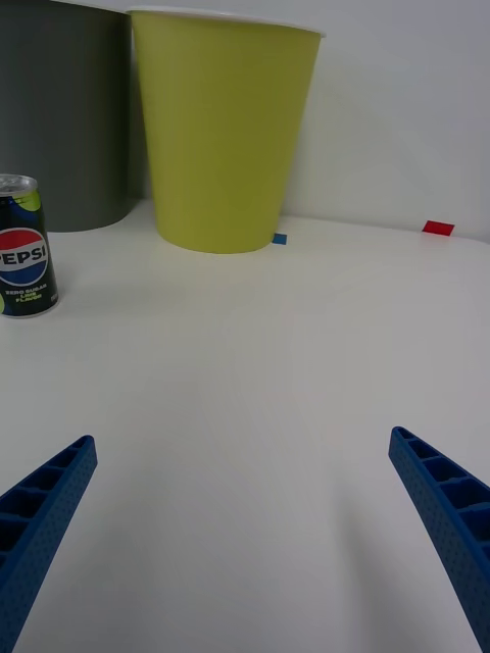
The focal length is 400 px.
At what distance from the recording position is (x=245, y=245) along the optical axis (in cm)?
48.9

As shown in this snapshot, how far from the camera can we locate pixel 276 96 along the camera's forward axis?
1.280ft

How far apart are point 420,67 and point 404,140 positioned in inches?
3.39

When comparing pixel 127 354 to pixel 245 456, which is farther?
pixel 127 354

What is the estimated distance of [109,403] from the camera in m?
0.261

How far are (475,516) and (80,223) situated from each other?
19.94 inches

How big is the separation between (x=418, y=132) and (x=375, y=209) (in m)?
0.118

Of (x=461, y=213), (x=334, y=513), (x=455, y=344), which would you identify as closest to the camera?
(x=334, y=513)

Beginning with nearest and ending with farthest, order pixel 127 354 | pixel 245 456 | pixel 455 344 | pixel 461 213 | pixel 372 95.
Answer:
pixel 245 456, pixel 127 354, pixel 455 344, pixel 372 95, pixel 461 213

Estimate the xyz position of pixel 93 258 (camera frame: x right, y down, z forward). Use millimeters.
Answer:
(-162, -78, 439)

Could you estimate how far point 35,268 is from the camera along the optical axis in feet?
1.039

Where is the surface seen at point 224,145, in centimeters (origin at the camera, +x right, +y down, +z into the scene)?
(-1.7, -18.8, 40.7)

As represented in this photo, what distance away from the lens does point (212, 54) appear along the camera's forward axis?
353mm

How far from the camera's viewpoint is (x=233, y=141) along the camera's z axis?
0.405 m

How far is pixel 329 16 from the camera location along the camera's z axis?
0.490 metres

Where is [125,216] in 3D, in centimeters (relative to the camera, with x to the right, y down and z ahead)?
(-16.1, -15.7, 55.8)

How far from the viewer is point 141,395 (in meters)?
0.271

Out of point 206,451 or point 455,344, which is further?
point 455,344

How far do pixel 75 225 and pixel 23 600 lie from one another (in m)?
0.475

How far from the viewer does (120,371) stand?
0.947ft

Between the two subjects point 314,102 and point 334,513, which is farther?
point 314,102

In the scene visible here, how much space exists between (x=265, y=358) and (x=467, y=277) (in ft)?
1.084

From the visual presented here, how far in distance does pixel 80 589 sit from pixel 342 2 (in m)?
0.628
